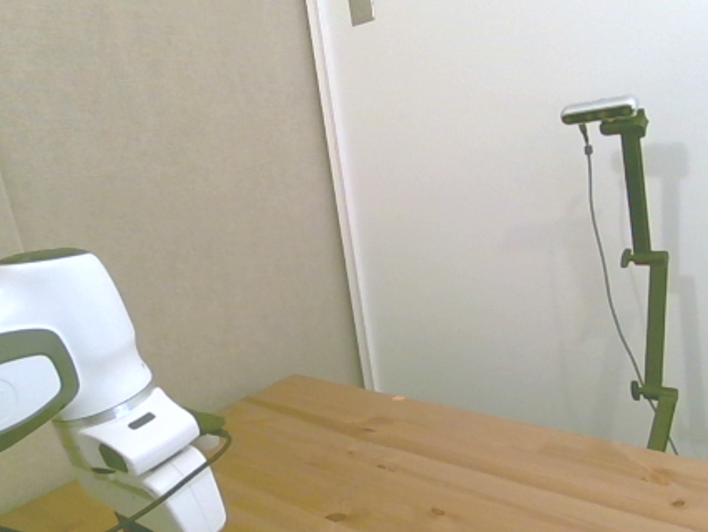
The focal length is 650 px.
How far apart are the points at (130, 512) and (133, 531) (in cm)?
5.5
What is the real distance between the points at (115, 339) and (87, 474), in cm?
17.9
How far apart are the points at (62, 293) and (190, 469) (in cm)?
16.8
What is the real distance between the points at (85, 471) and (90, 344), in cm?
17.9
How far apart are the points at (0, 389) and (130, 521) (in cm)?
22.8
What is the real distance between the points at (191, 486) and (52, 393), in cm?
12.7
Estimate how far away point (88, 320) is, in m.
0.506
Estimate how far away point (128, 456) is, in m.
0.494
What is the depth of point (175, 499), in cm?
50.7
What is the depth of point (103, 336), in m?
0.514
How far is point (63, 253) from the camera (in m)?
0.501
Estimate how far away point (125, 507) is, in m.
0.586
